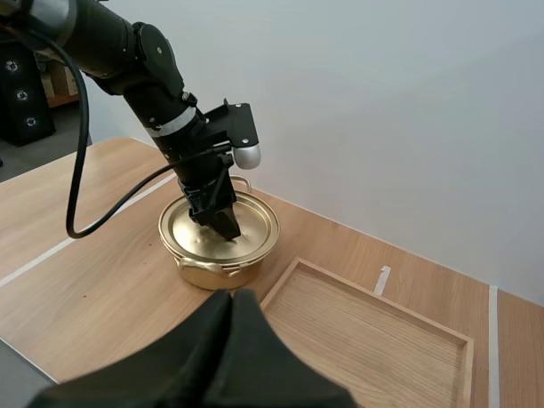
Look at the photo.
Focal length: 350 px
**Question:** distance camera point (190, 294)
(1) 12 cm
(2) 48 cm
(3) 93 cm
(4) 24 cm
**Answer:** 2

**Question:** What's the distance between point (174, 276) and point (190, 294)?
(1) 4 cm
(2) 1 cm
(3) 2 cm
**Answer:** 1

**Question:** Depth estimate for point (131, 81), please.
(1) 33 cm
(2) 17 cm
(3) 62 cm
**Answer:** 1

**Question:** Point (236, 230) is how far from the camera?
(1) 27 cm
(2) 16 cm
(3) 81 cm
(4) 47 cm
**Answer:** 4

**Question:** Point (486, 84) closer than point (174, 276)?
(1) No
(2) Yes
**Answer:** 2

